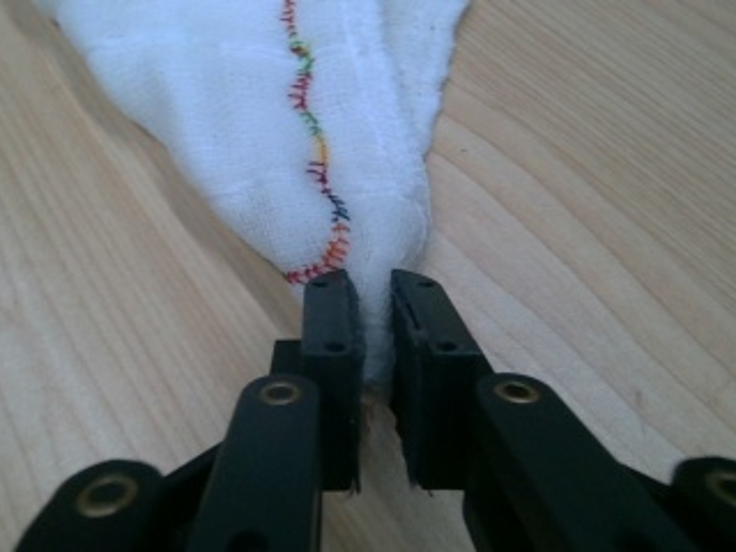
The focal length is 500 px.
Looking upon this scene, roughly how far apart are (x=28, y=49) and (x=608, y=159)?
6.88 inches

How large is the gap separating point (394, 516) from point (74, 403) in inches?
2.86

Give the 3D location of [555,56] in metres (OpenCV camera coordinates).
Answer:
(0.060, -0.070, 0.164)

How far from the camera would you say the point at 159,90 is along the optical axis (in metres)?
0.110

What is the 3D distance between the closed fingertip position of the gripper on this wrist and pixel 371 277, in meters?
0.016

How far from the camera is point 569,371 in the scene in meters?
0.121

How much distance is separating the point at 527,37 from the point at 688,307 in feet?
0.316

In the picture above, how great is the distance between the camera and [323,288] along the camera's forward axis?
90 millimetres

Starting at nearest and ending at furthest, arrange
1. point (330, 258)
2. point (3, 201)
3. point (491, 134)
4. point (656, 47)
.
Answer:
point (330, 258) → point (3, 201) → point (491, 134) → point (656, 47)

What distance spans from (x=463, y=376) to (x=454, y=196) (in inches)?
2.94

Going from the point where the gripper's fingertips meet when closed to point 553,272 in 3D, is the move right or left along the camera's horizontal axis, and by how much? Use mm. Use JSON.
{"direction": "right", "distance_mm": 47}

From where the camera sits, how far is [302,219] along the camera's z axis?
0.101 meters

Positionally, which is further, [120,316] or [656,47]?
[656,47]

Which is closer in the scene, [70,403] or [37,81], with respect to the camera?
[70,403]

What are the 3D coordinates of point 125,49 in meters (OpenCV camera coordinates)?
(-0.057, -0.053, 0.112)

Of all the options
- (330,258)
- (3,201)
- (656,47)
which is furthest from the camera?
(656,47)

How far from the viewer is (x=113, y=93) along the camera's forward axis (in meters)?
0.113

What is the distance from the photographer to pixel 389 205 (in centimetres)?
10.6

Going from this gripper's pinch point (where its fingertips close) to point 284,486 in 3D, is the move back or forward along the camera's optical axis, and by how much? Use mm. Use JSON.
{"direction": "back", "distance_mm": 61}

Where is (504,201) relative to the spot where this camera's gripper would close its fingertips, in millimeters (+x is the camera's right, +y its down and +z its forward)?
(37, -27, 26)

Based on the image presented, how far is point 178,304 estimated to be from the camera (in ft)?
0.381

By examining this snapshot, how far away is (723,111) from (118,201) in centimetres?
18.0

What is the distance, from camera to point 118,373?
4.24 inches

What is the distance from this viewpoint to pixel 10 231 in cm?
11.8

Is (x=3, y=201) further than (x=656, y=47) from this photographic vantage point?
No

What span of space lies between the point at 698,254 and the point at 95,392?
154 mm

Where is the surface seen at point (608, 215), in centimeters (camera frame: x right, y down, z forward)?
(6.5, -1.7, 14.1)
